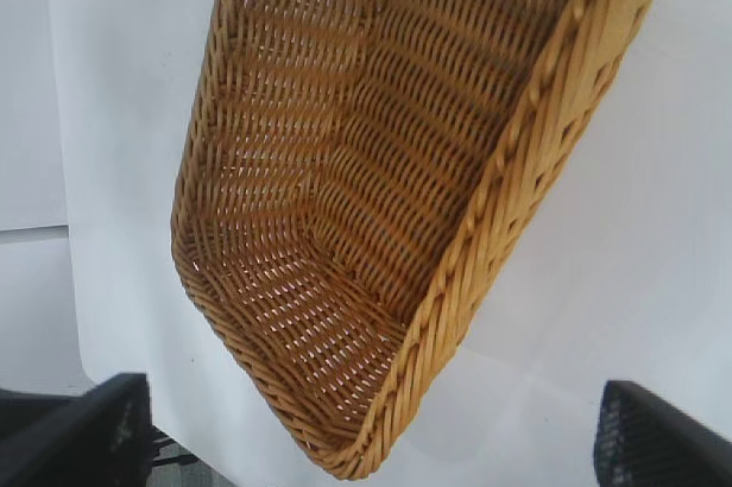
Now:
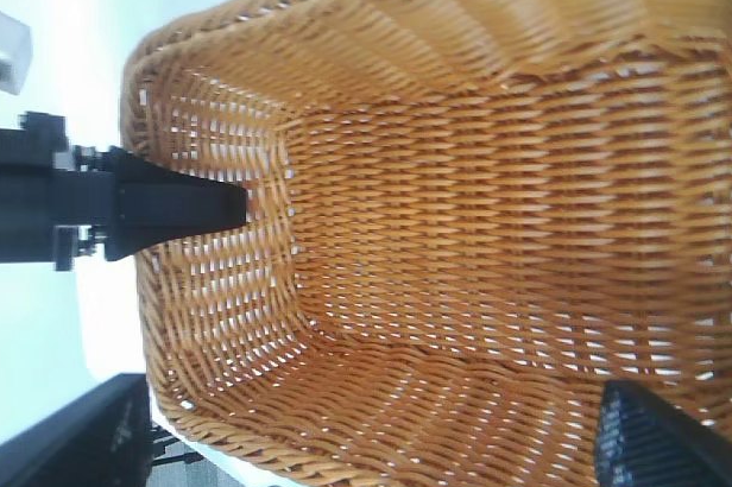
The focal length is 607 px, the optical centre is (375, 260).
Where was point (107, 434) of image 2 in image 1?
on the gripper
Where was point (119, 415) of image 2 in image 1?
on the gripper
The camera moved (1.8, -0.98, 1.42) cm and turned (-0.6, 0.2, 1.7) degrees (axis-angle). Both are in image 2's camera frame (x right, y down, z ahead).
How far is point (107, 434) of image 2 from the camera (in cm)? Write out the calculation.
Same point in image 1: it moves with the camera, so can't triangulate
Estimated depth ≈ 10.2 cm
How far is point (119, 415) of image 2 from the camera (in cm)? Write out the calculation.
Same point in image 1: it moves with the camera, so can't triangulate
Estimated depth ≈ 10.5 cm
